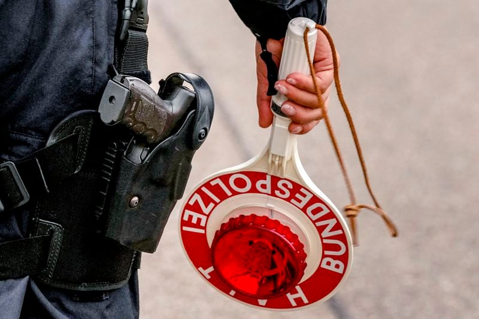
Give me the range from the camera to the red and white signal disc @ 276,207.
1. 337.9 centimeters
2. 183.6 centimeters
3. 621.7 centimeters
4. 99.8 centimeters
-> 4
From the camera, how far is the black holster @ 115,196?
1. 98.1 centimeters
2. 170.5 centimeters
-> 1
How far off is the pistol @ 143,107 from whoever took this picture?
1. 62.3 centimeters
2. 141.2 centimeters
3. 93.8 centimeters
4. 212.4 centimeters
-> 3
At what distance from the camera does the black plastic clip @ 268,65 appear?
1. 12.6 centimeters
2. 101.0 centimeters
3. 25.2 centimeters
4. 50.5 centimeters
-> 2
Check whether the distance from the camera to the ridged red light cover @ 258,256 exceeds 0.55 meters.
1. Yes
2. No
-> 1
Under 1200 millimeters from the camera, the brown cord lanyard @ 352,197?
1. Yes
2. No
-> 1
